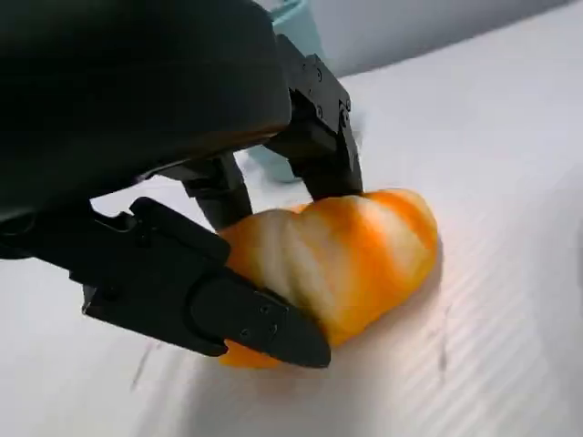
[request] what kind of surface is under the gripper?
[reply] It's a flat, white surface, like a tabletop.
[request] Which one is more in the foreground, the bread at x=338, y=260 or the surface at x=354, y=128?
[reply] bread at x=338, y=260
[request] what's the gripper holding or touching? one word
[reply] Bread
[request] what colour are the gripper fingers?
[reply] The gripper fingers are black.
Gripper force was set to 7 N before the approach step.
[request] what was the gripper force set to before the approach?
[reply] 7 N
